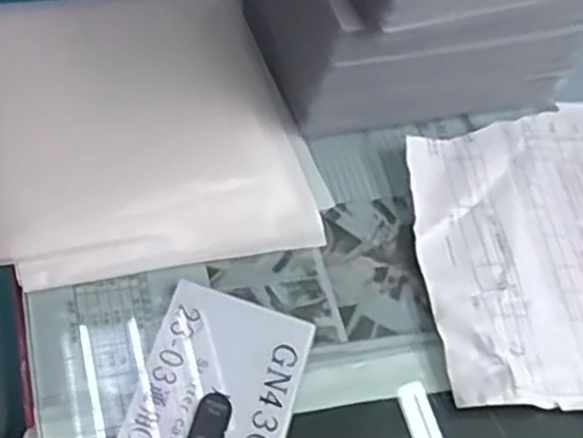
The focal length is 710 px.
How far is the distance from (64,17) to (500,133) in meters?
0.304

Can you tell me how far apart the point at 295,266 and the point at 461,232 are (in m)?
0.104

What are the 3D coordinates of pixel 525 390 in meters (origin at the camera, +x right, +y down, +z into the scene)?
(0.119, 0.090, 0.401)

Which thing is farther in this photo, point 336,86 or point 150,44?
point 150,44

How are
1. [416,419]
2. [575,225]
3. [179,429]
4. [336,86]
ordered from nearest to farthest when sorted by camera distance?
[179,429] < [416,419] < [336,86] < [575,225]

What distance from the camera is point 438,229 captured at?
0.456 meters

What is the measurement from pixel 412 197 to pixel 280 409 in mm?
162

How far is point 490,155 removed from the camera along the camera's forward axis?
19.51 inches

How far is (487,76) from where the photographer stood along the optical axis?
1.576ft

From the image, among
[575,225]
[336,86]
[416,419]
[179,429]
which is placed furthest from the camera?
[575,225]

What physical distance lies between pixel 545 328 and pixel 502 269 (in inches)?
1.57

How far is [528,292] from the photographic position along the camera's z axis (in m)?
0.441

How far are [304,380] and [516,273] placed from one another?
145 millimetres

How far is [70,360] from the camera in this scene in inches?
14.40

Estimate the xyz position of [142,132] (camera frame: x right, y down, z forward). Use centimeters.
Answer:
(-9.8, -5.6, 45.8)

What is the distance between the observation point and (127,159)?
0.446 meters

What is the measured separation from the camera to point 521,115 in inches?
20.72

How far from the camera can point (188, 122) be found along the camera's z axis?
0.465 m

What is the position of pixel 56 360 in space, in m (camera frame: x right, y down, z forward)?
(-0.126, 0.076, 0.364)

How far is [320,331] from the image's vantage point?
407mm

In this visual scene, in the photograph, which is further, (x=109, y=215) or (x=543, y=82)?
(x=543, y=82)

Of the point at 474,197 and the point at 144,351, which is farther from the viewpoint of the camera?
the point at 474,197

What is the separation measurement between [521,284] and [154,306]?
8.34 inches
